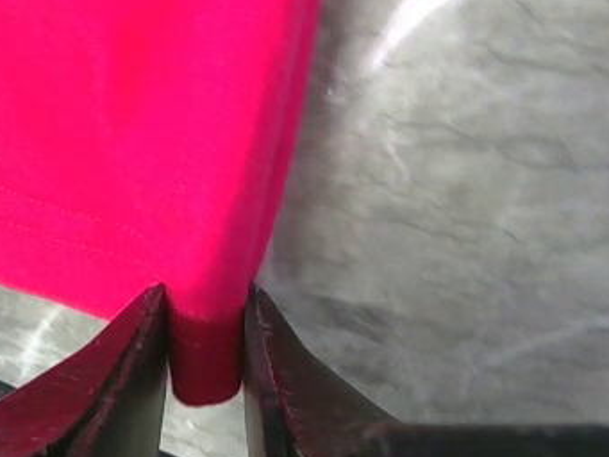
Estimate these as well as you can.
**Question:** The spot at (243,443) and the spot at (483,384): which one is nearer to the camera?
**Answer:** the spot at (483,384)

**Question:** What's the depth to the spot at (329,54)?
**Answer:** 12.8 cm

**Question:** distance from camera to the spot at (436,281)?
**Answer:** 13.8 cm

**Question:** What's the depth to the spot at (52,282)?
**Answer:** 15.8 cm

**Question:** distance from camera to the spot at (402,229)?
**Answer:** 13.6 cm

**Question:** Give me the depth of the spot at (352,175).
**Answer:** 13.5 cm

